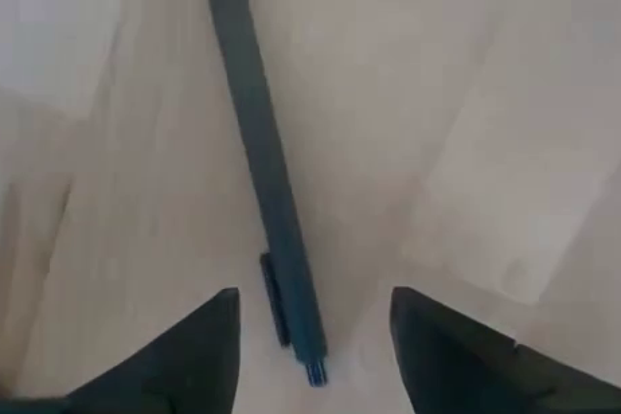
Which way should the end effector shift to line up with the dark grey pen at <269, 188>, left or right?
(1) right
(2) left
2

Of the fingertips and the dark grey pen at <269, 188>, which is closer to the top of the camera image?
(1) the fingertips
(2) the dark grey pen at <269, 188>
2

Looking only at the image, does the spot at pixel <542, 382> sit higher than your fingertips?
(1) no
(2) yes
1

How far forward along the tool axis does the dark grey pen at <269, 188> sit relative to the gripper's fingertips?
0.010 m.

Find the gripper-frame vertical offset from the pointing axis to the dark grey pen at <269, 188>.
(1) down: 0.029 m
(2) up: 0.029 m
2

